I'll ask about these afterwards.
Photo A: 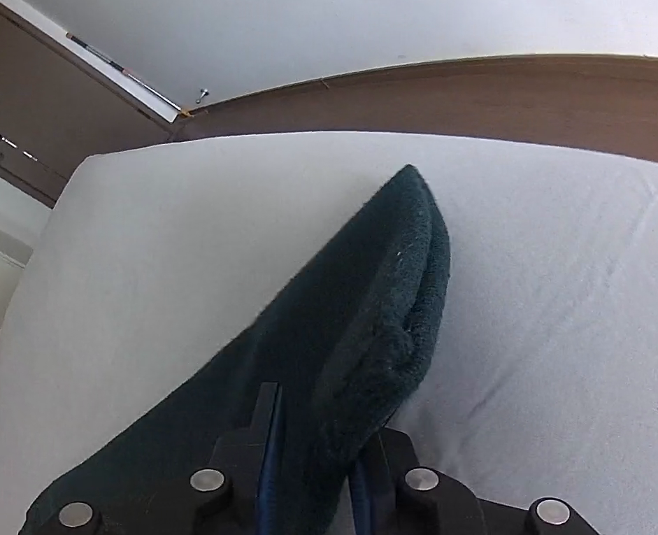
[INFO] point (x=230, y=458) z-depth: 9 centimetres
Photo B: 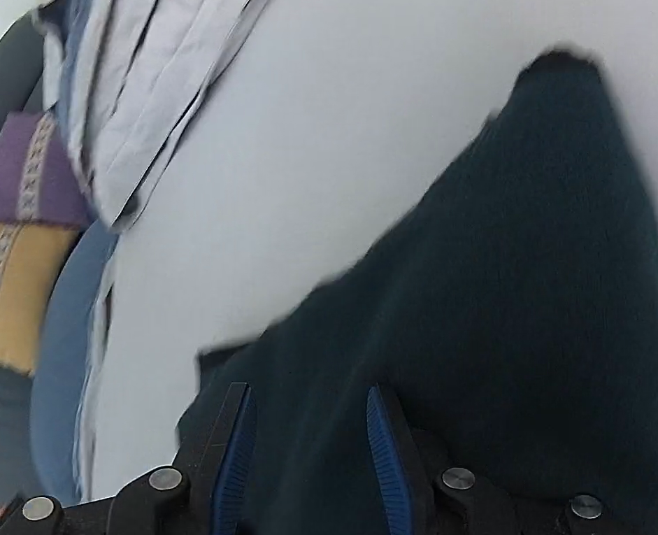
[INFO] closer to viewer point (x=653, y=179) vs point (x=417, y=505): point (x=417, y=505)
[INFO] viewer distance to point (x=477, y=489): 7 centimetres
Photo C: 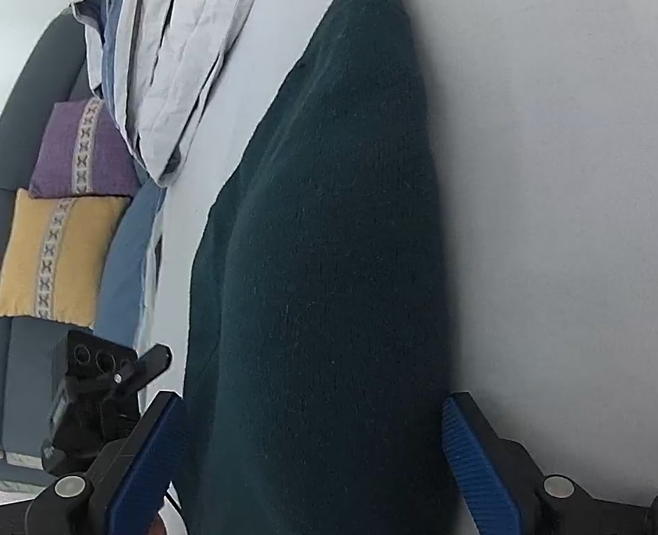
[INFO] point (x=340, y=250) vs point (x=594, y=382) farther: point (x=340, y=250)
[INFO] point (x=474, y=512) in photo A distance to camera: 7 centimetres
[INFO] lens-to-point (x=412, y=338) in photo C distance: 13 centimetres
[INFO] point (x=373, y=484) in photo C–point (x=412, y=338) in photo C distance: 5 centimetres
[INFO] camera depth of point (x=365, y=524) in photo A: 7 centimetres
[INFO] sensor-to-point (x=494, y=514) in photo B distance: 7 centimetres
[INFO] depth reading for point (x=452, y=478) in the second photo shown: 8 centimetres
